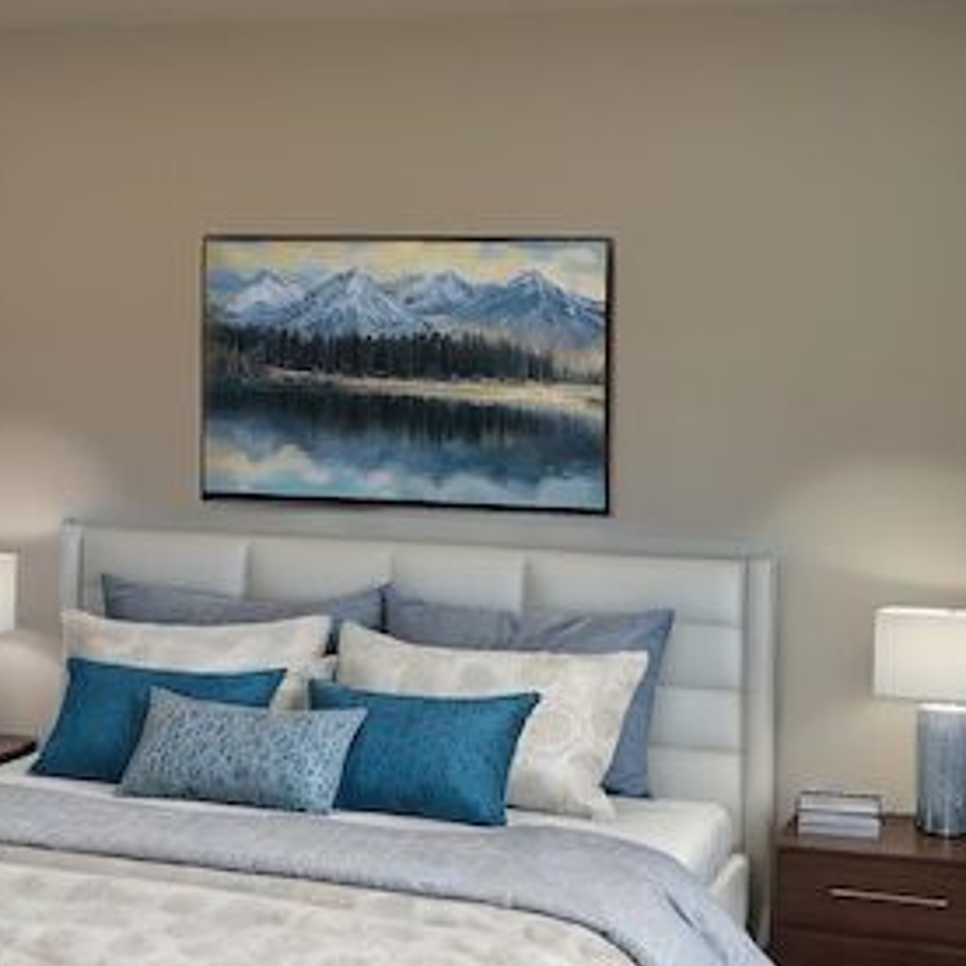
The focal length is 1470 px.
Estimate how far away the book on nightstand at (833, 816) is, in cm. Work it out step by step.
Edges: (794, 811), (883, 816)
Real size ≈ 22.2 cm
Size in pixels = sqrt((883 - 794)^2 + (816 - 811)^2) = 89 px
Depth = focal length * real size / size in pixels = 1470 * 22.2 / 89 = 366.7 cm
